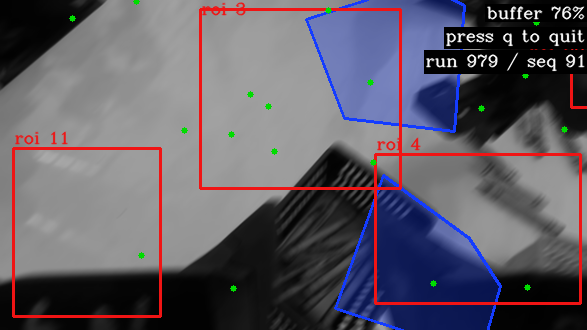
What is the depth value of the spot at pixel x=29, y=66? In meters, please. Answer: I'd say 0.354 meters.
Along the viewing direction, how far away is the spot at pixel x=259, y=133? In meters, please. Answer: About 0.345 meters.
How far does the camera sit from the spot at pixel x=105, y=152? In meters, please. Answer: 0.314 meters, roughly.
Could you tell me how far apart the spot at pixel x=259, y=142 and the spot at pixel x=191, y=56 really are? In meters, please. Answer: That's roughly 0.158 meters.
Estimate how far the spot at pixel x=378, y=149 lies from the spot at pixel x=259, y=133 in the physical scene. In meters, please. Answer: Close to 0.141 meters.
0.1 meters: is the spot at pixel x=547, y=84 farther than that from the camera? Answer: Yep
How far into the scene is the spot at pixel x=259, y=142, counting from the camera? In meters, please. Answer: 0.339 meters.
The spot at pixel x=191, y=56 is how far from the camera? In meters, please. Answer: Roughly 0.387 meters.
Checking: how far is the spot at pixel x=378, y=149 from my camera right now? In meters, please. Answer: Looks like 0.350 meters.
